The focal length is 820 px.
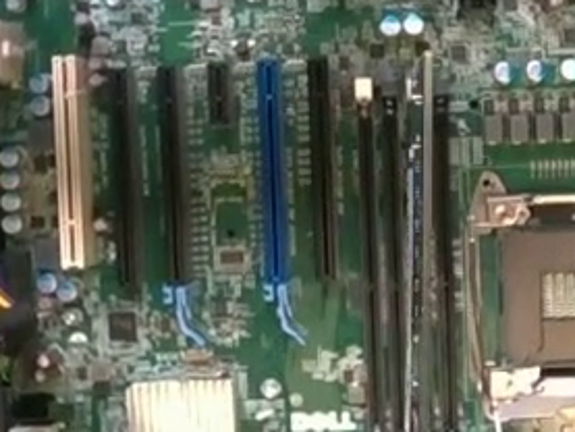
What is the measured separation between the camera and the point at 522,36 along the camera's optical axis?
0.326 metres

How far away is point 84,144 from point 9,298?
68mm

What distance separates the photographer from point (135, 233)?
34.2cm

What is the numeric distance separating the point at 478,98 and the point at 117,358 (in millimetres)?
186

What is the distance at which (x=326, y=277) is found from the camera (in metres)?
0.334

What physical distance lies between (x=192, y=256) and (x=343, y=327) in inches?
2.75

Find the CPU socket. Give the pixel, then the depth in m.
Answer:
(565, 302), 0.331 m

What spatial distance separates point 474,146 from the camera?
13.05 inches

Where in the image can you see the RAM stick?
(424,208)

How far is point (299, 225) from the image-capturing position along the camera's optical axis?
1.122ft

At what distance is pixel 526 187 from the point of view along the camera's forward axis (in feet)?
1.084

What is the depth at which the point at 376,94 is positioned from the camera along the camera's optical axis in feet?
1.085

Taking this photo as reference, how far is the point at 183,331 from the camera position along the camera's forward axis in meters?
0.332

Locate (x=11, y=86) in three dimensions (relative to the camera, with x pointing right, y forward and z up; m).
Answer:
(-0.114, 0.346, 0.054)

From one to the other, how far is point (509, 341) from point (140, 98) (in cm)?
18.4

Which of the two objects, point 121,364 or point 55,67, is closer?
point 55,67

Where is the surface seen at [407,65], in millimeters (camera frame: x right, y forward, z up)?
(50, 332, 62)
